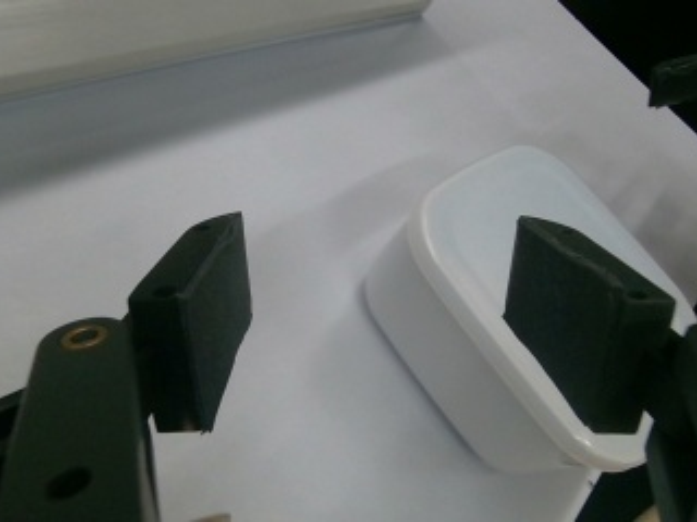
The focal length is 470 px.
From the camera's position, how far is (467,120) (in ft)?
1.087

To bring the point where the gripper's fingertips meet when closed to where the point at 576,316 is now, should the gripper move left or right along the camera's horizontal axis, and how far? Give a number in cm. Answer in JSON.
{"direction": "right", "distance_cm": 3.7}

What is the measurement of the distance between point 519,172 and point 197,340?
173 millimetres

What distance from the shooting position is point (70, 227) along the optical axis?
187mm

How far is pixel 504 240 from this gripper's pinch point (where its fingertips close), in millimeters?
94

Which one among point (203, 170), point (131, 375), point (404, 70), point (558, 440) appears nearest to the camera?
point (131, 375)

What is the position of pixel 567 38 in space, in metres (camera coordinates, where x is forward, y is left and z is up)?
(0.475, -0.222, 0.226)

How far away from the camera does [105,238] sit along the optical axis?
7.49 inches

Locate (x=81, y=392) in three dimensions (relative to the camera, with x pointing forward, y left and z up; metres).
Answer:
(0.060, 0.034, -0.017)

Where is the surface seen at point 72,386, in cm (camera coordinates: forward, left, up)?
(6.1, 3.6, -1.6)

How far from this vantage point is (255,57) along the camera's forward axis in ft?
0.904

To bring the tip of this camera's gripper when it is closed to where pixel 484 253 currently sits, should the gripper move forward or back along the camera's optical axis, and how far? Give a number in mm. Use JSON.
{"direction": "forward", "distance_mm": 67}

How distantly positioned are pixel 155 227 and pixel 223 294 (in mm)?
127

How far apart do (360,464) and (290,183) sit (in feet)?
0.447

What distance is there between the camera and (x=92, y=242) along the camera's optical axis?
0.614 ft

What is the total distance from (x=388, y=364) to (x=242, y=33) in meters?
0.195

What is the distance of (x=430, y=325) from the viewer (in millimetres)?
184

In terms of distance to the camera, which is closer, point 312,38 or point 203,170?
point 203,170

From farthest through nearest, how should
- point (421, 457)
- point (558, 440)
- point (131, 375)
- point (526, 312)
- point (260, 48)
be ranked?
point (260, 48) → point (421, 457) → point (558, 440) → point (526, 312) → point (131, 375)

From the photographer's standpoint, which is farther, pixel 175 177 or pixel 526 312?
pixel 175 177

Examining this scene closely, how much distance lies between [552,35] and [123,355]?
1.691ft

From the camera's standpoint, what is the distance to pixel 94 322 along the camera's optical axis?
0.243 ft

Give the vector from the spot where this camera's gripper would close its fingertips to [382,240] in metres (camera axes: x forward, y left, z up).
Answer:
(0.139, -0.013, 0.006)

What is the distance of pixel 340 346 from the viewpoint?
20.8 cm

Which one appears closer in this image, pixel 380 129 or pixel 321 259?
pixel 321 259

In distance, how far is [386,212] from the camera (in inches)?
10.15

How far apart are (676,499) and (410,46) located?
0.344 m
